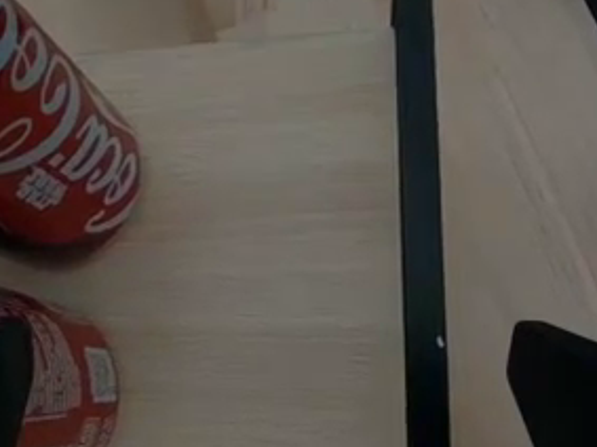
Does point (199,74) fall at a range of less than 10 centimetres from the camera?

No.

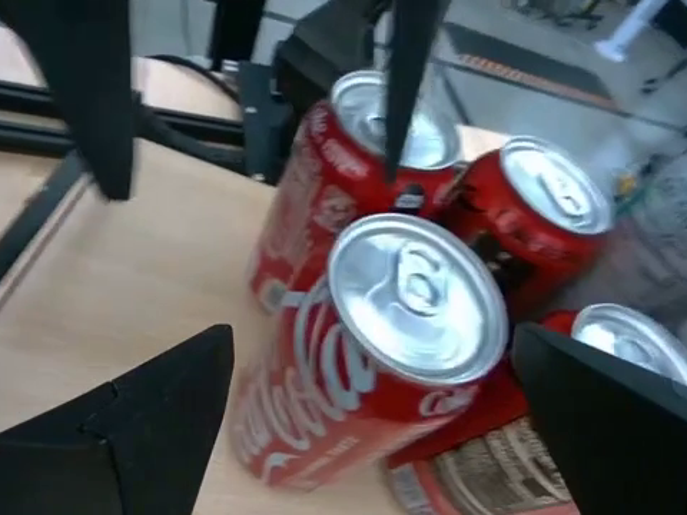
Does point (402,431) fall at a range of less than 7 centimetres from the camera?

No.

